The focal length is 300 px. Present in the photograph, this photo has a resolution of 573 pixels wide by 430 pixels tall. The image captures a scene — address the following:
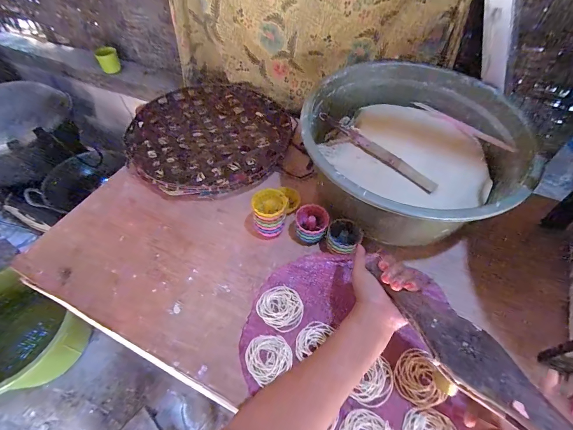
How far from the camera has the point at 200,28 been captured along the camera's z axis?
0.882m

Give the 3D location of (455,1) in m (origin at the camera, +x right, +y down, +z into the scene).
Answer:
(0.321, -0.406, 0.565)

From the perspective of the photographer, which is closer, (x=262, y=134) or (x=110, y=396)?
(x=262, y=134)

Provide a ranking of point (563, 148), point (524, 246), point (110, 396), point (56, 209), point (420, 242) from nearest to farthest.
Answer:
1. point (420, 242)
2. point (524, 246)
3. point (563, 148)
4. point (56, 209)
5. point (110, 396)

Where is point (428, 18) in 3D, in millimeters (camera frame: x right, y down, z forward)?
(282, -390, 592)

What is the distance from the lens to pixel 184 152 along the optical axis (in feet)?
2.293

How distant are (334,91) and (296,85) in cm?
20.2

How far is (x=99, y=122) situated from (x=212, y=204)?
3.285 feet

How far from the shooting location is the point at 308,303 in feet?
1.714

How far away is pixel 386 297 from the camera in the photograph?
41.3 centimetres

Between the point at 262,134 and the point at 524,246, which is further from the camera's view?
the point at 262,134

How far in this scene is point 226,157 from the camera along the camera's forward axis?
0.697m

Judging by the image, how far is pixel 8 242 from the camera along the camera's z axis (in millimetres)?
1328

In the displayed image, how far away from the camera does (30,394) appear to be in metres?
1.285

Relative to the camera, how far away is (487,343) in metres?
0.338

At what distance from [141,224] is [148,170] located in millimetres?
135

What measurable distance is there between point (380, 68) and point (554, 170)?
51.6cm

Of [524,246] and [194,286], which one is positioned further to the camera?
[524,246]

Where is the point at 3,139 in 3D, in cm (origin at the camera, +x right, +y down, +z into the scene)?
(-99.0, -26.4, 104.3)

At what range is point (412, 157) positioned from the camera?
58.7cm

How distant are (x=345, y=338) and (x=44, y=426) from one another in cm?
154.9

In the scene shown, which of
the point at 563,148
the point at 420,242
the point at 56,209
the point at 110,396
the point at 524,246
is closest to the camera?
the point at 420,242

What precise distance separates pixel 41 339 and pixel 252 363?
1536mm
